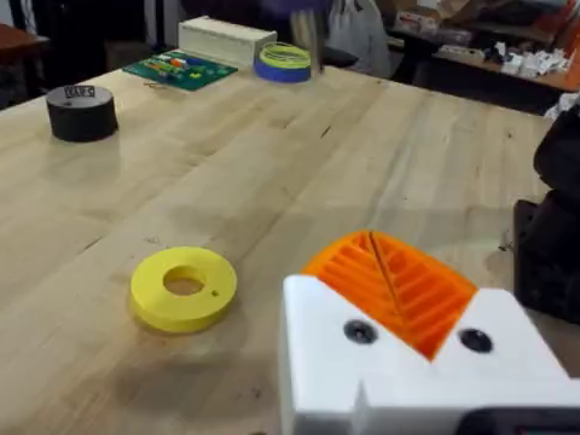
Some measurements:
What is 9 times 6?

54

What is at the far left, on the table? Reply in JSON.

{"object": "black tape roll"}

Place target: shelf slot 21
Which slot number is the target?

slot 21

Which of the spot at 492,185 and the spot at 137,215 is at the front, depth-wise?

spot at 137,215

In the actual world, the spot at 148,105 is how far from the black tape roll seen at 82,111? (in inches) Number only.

6.0

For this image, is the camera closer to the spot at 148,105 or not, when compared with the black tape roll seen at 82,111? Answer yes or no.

no

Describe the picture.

A white and orange gripper reaches over a wooden table with rolls of tape and a green circuit board on it.

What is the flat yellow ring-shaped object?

a roll of tape

